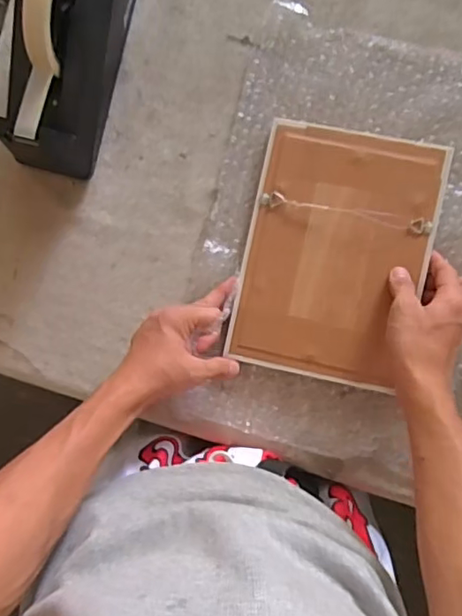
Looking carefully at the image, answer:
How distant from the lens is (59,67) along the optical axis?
483 millimetres

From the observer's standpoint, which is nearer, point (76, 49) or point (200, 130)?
point (76, 49)

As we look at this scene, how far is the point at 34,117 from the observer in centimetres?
47.6

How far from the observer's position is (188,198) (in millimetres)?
567

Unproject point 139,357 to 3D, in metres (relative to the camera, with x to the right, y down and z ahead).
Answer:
(-0.078, 0.042, 0.481)

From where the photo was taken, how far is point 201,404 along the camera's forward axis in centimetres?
55.1

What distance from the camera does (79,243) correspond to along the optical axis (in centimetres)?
56.7

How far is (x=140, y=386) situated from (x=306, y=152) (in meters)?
0.264

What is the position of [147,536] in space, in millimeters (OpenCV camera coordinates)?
(-55, 150, 368)

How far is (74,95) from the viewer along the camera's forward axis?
510 millimetres

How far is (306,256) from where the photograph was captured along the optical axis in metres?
0.538

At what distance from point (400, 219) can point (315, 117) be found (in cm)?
12.8

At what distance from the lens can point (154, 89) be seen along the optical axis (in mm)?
565

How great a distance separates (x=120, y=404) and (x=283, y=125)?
299 mm

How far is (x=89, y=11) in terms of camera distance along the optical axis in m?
0.490

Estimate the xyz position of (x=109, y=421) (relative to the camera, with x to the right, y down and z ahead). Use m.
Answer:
(-0.096, 0.089, 0.443)

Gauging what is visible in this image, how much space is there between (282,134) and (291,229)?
0.292 ft

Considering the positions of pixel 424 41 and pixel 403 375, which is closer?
pixel 403 375

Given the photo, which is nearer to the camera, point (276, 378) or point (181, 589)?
point (181, 589)

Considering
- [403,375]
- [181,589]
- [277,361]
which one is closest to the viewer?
[181,589]

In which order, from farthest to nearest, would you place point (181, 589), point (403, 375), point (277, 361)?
point (277, 361), point (403, 375), point (181, 589)

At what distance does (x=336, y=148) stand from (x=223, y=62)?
5.51 inches

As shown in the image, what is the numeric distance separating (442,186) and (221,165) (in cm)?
20.6
